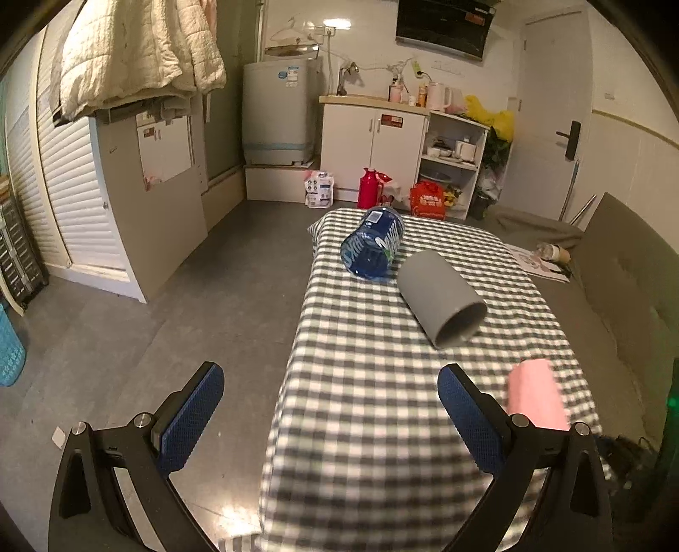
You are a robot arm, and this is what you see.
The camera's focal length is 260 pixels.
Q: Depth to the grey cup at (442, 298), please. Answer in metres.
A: Depth: 0.242 m.
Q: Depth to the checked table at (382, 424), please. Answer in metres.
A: Depth: 0.201 m.
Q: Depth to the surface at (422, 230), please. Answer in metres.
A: Depth: 0.483 m.
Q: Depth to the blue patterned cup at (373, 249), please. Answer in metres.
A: Depth: 0.320 m.
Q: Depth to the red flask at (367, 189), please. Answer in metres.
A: Depth: 1.471 m.
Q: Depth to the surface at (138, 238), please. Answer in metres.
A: Depth: 0.855 m.
